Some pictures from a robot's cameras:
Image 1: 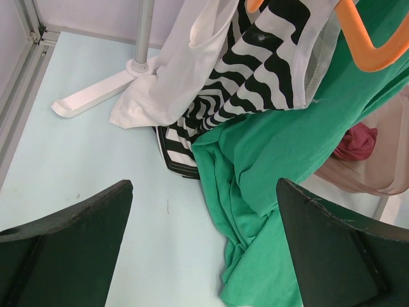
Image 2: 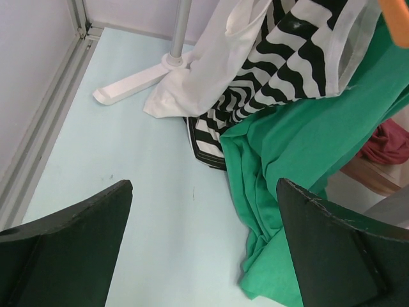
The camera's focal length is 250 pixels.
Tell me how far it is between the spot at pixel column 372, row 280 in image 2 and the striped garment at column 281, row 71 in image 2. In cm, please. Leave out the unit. 25.3
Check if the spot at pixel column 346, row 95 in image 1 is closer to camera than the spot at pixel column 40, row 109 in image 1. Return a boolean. True
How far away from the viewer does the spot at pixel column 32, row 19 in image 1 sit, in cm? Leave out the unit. 52.0
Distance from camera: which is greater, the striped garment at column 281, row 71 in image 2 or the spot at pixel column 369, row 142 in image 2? spot at pixel column 369, row 142 in image 2
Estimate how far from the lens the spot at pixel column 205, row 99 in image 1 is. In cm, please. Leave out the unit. 40.5
